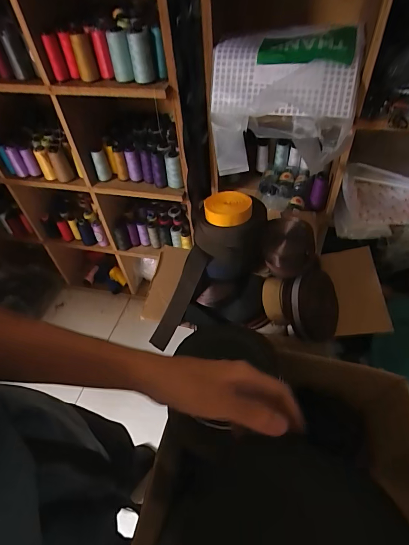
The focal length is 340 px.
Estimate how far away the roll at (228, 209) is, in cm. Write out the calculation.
Edge pixels: (203, 208), (252, 208)
True size ≈ 9.2 cm
Size in pixels = 252 - 203 = 49 px
Distance from the camera = focal length × true size / size in pixels = 340 × 9.2 / 49 = 63.8 cm
